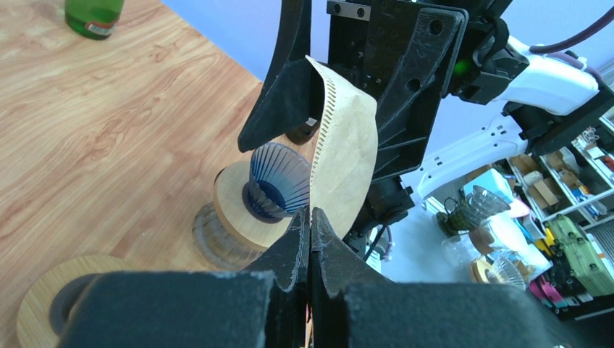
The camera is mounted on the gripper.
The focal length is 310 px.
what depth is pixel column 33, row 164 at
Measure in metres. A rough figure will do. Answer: Estimated at 0.34 metres.
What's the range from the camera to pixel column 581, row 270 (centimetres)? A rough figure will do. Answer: It's about 325 centimetres away.
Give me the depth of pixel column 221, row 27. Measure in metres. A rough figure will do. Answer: About 0.73 metres from the camera.
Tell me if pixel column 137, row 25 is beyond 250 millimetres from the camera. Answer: yep
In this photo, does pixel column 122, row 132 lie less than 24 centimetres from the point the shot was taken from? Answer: nope
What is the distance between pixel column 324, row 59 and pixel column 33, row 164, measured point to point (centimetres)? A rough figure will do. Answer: Around 59 centimetres.
